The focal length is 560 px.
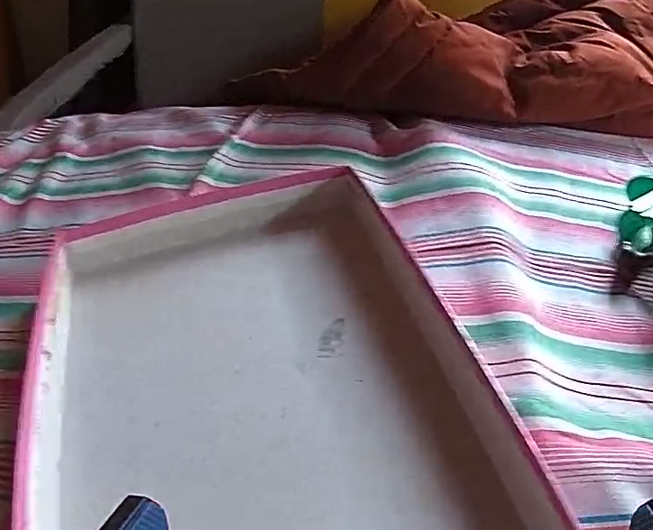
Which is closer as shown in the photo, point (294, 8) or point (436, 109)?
point (436, 109)

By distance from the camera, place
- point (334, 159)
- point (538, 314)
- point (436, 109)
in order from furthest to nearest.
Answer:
1. point (436, 109)
2. point (334, 159)
3. point (538, 314)

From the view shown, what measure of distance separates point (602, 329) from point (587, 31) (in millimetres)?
398

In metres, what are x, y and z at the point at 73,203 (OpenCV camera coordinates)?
(-0.200, -0.053, 0.405)

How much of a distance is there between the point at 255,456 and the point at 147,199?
0.776 feet

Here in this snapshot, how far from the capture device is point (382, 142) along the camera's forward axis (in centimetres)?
44.4

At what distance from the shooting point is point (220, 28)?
965mm

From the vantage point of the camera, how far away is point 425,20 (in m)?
0.421

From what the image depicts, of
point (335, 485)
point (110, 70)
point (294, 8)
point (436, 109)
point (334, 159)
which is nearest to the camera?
point (335, 485)

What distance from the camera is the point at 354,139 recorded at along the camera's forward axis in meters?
0.444

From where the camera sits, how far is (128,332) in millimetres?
281

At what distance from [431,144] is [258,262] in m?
0.175

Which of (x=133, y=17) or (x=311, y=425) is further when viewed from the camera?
(x=133, y=17)

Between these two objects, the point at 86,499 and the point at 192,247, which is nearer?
the point at 86,499

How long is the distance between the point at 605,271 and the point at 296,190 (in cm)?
19.4

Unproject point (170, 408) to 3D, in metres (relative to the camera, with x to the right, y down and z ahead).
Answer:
(-0.072, 0.063, 0.240)

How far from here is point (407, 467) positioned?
20.7 cm

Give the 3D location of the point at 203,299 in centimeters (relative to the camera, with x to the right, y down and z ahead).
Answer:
(-6.7, 1.8, 29.5)

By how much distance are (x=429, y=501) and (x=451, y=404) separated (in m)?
0.048

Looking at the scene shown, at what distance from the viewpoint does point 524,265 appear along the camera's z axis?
30.2cm

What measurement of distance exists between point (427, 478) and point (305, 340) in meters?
0.093

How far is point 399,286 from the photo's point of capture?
28.3cm

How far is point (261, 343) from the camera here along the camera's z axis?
10.50 inches
